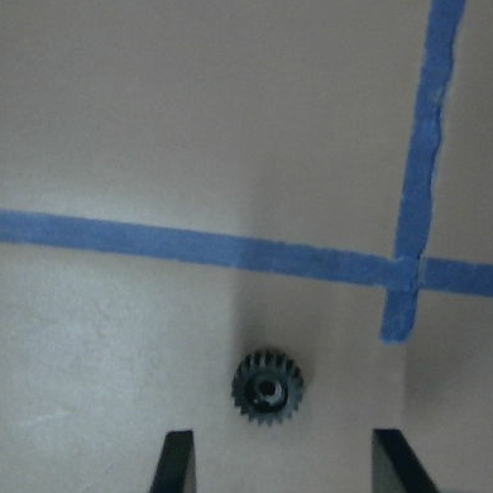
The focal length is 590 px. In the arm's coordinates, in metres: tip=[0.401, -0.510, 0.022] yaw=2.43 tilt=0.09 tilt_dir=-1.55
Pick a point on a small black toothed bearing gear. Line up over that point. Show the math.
Small black toothed bearing gear: at (267, 388)
Spot straight below the gripper: (281, 428)
Gap right in the image ~ -0.004 m
Gap up in the image ~ 0.014 m
Image right, in the arm's axes = (cos(yaw), sin(yaw)) = (cos(2.43), sin(2.43)) = (-0.757, 0.653)
Image up, in the arm's axes = (-sin(yaw), cos(yaw)) = (-0.653, -0.757)
Move = gap right * image right + gap up * image up = -0.004 * (-0.757, 0.653) + 0.014 * (-0.653, -0.757) = (-0.006, -0.013) m
Goal = tip + move = (0.401, -0.510) + (-0.006, -0.013) = (0.395, -0.523) m
Distance to move = sqrt((-0.006)**2 + (-0.013)**2) = 0.014 m
Lined up before moving (within 0.02 m)? 0.014 < 0.02, so yes
